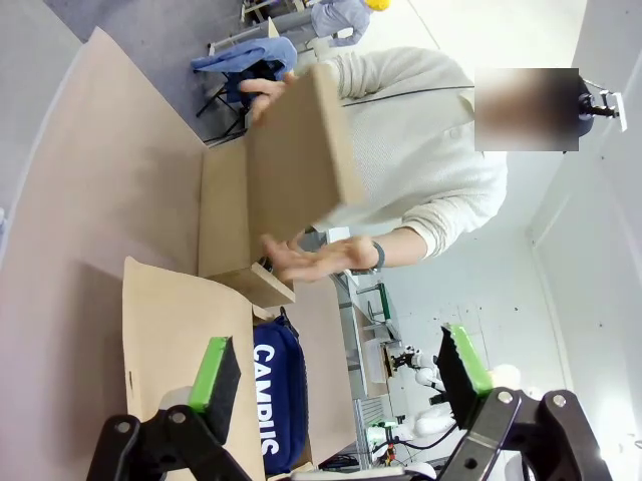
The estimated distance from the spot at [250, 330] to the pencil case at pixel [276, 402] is 10.9 centimetres.
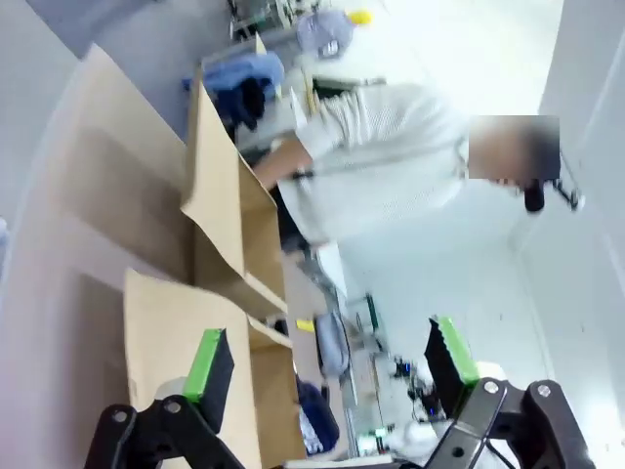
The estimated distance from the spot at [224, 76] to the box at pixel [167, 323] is 217.1 centimetres.
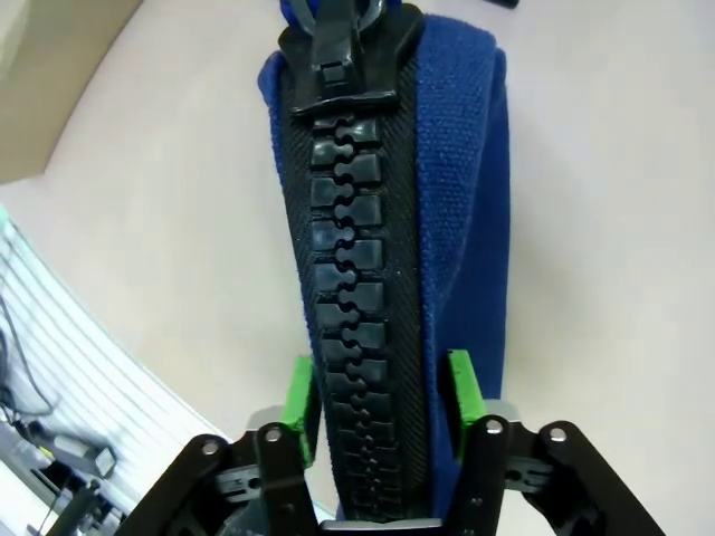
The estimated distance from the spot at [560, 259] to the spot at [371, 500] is 12.0 centimetres.
